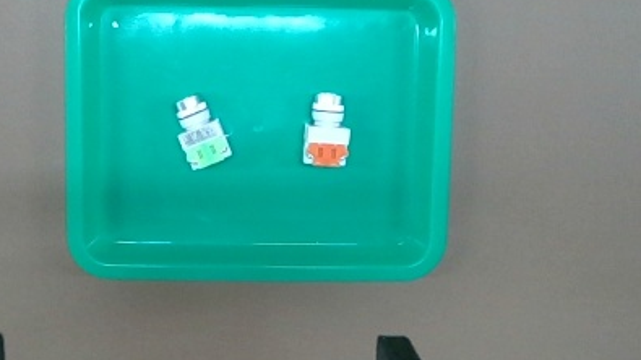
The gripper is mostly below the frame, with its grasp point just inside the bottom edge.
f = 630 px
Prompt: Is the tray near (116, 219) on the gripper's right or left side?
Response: left

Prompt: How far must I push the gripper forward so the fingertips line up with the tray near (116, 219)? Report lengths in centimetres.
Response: 40.1 cm

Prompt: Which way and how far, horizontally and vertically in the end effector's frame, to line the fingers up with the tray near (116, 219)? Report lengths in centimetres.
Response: 9.6 cm left, then 7.0 cm down

